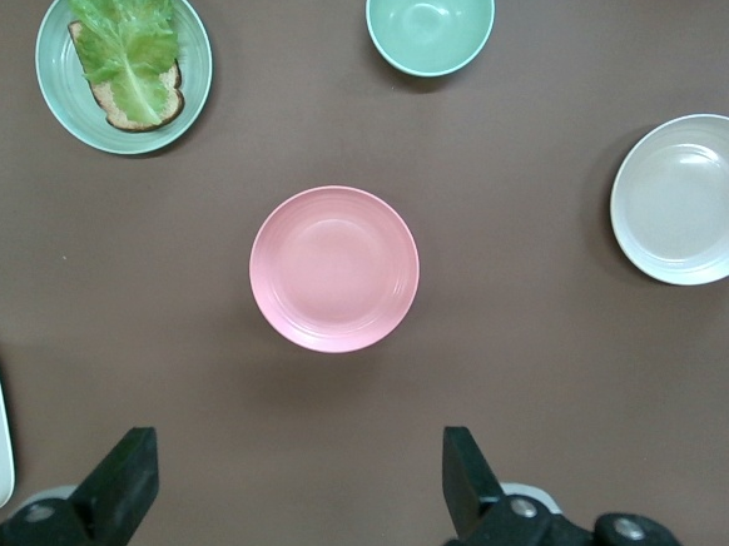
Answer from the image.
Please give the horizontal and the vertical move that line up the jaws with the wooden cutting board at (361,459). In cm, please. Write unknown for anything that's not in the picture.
unknown

